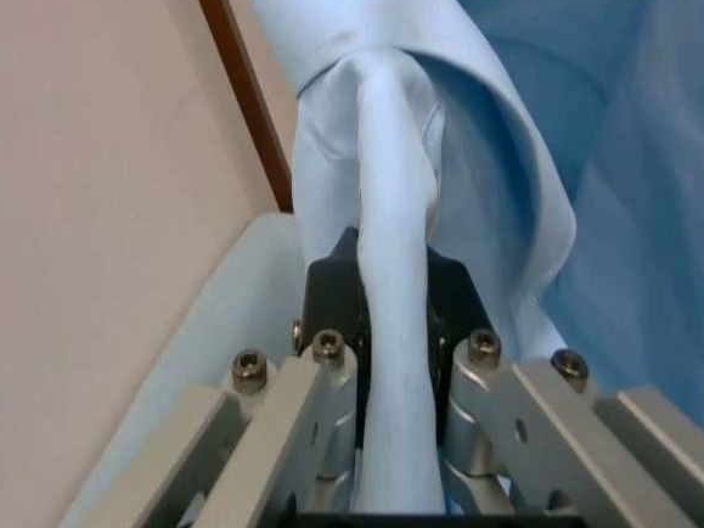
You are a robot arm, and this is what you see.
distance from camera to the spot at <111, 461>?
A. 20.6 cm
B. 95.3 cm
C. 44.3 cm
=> C.
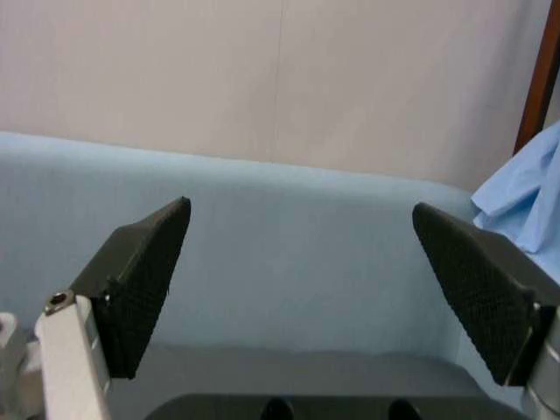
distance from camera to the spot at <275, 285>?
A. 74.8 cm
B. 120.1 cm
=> A.
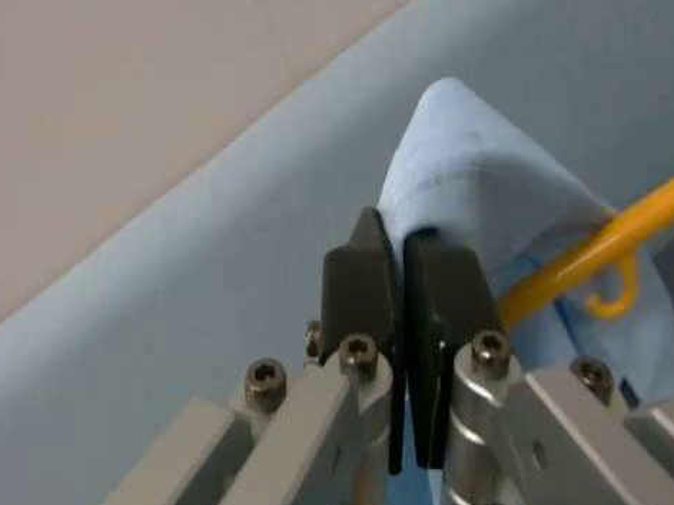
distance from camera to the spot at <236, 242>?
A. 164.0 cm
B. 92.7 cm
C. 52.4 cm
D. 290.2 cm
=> C.
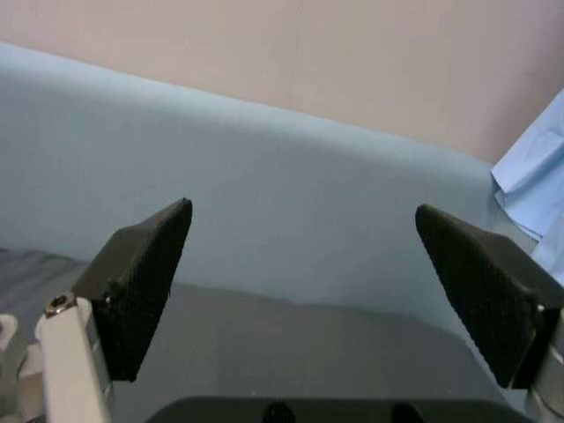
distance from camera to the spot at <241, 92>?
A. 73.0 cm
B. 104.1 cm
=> A.
